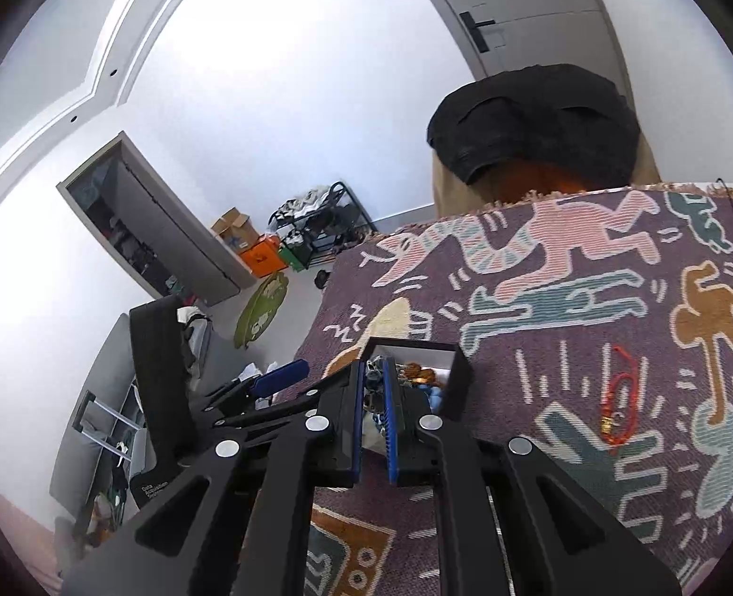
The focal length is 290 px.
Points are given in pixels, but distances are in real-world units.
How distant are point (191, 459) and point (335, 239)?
6.506 ft

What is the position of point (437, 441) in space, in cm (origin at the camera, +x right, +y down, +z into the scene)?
(1.9, 3.9, 7.1)

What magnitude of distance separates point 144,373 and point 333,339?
0.330 m

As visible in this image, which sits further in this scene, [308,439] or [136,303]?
[136,303]

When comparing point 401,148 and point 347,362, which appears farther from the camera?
point 401,148

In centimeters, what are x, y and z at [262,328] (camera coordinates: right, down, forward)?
(-79.8, 23.4, 212.0)

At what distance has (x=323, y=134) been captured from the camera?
158.8 cm

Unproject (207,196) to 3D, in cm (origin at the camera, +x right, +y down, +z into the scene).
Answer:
(-141.6, -89.2, 219.1)

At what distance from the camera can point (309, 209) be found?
71.19 inches

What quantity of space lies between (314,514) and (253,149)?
2.127m

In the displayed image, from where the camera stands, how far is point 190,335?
1.363 metres

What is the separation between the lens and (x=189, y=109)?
59.88 inches

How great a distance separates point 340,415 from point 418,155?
174.0 cm

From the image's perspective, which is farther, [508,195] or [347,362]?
[508,195]

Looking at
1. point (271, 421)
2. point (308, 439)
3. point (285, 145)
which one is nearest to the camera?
point (308, 439)

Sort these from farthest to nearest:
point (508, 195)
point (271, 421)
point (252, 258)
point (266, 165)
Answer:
1. point (252, 258)
2. point (266, 165)
3. point (508, 195)
4. point (271, 421)

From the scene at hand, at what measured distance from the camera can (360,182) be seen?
181.7cm

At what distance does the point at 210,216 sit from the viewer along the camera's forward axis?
2376mm

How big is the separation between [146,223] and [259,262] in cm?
133.8

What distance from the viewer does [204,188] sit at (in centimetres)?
212.0

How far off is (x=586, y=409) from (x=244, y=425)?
270 mm

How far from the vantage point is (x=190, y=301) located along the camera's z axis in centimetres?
322.0

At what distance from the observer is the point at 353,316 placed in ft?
1.456
